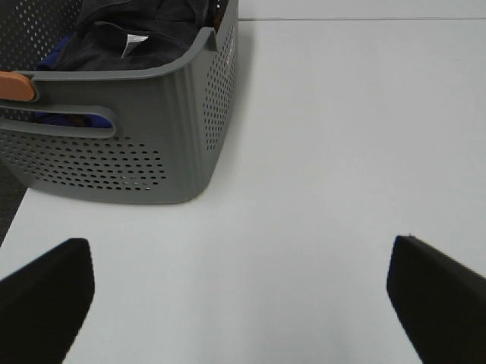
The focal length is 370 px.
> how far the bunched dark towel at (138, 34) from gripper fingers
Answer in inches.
around 16.3 in
